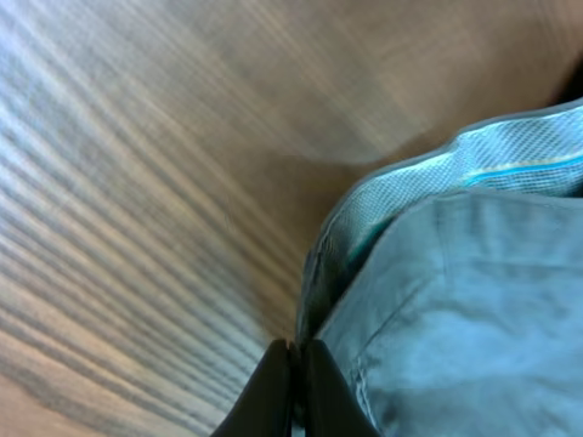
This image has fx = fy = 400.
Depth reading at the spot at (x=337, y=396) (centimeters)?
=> 6.5 centimetres
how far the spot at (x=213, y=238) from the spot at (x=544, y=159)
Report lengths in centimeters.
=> 12.9 centimetres
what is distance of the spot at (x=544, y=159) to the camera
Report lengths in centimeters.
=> 14.8 centimetres
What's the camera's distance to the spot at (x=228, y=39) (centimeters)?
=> 11.6 centimetres
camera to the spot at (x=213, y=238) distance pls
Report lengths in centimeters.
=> 14.4 centimetres
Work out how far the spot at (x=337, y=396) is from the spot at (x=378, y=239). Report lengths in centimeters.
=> 8.9 centimetres
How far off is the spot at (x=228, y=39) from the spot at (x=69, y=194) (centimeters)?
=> 6.9 centimetres
